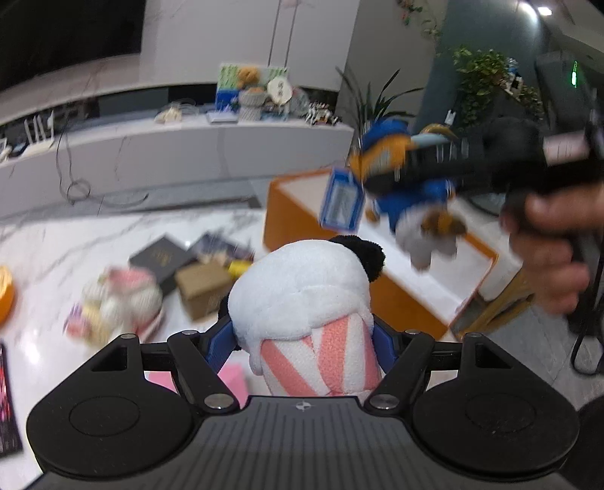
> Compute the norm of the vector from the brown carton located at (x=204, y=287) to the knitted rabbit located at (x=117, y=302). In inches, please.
~4.0 inches
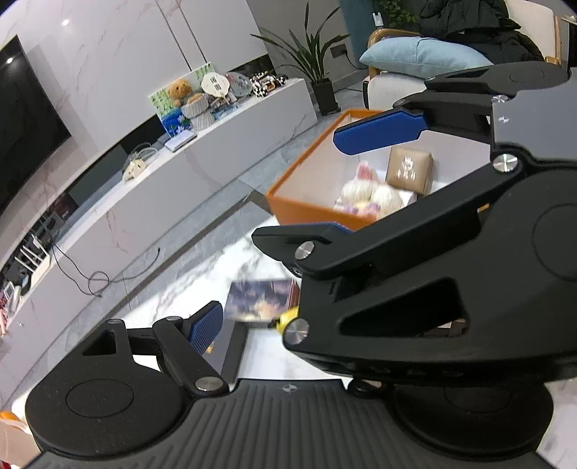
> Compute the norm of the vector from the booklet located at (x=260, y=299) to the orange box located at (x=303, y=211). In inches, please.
~4.8 inches
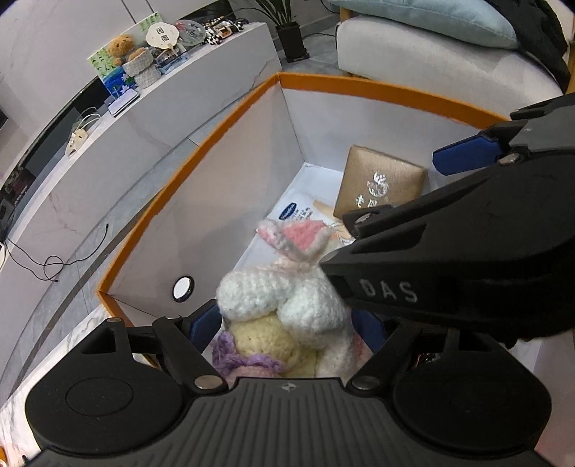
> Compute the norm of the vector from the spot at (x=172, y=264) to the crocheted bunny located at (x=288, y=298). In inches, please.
~4.0 inches
